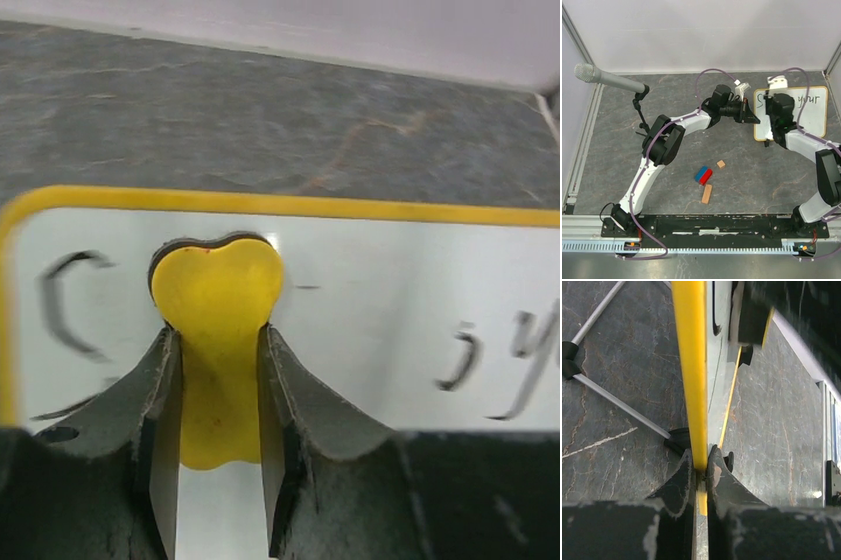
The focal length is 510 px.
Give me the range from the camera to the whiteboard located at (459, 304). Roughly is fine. about 17 centimetres
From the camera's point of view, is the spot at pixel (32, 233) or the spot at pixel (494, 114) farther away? the spot at pixel (494, 114)
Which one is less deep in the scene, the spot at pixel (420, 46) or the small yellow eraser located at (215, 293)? the small yellow eraser located at (215, 293)
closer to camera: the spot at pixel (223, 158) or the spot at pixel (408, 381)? the spot at pixel (408, 381)
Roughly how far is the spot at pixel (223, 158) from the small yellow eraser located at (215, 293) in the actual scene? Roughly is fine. about 24 centimetres
